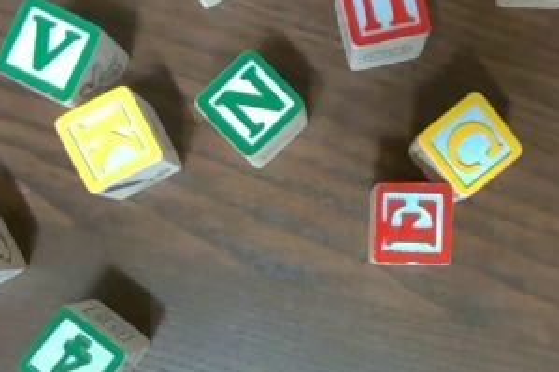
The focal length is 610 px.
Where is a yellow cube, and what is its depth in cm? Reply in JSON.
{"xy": [464, 150], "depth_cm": 22.6}
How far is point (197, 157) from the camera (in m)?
0.250
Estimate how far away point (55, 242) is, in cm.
24.9
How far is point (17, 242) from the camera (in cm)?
24.8
